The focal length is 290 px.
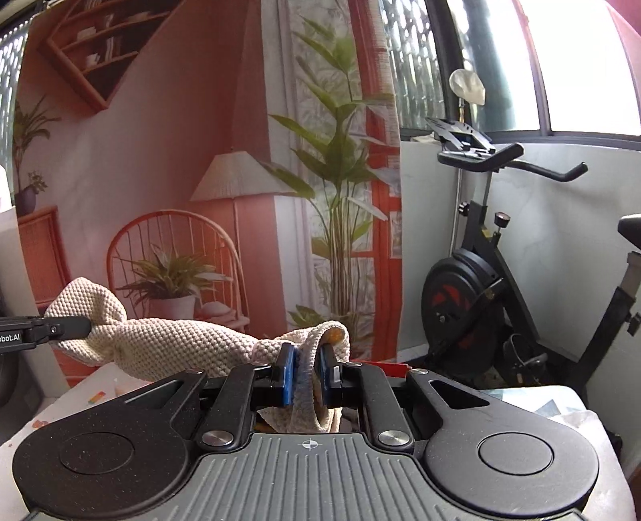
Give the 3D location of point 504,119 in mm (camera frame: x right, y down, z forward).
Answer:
(943, -763, 1042)

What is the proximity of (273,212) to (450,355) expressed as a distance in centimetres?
87.7

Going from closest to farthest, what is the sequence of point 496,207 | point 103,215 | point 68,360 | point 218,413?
point 218,413 < point 103,215 < point 68,360 < point 496,207

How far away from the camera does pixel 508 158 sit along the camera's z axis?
0.512 metres

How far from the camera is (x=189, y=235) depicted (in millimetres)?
787

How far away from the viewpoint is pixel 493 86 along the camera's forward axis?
1.027 metres

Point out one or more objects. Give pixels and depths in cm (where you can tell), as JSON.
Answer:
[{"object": "red box", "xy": [383, 367]}, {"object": "black exercise bike", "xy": [481, 301], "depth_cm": 86.7}]

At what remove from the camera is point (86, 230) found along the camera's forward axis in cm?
70.3

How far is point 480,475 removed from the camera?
0.132ft

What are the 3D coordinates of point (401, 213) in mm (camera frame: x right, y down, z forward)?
(298, -207, 892)

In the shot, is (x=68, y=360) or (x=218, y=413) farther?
(x=68, y=360)

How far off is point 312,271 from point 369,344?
0.335m

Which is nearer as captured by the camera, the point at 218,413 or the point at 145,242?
the point at 218,413

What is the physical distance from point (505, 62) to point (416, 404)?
1.624 metres

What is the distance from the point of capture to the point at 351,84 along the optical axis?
0.742 meters

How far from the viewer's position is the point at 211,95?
0.678m

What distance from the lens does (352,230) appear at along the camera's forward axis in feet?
2.873

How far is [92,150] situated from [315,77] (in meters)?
0.676
